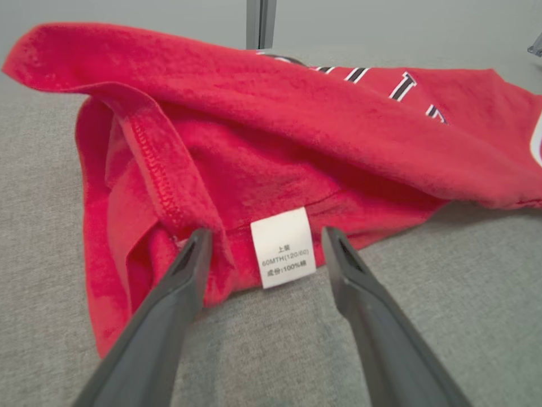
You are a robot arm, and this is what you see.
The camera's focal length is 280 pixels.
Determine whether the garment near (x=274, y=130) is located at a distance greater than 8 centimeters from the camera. Yes
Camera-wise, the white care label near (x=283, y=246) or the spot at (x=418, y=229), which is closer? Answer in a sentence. Weighing the white care label near (x=283, y=246) against the spot at (x=418, y=229) for camera distance, the nearer is the white care label near (x=283, y=246).
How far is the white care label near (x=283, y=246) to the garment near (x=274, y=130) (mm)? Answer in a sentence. The actual distance between the white care label near (x=283, y=246) and the garment near (x=274, y=130) is close to 48 millimeters.
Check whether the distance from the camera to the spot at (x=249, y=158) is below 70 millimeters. No
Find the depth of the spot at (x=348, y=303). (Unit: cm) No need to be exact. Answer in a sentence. Measured from the camera, the spot at (x=348, y=303) is 8 centimeters away.
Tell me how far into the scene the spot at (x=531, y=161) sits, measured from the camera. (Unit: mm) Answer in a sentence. The estimated depth of the spot at (x=531, y=161) from the camera is 200 millimeters.
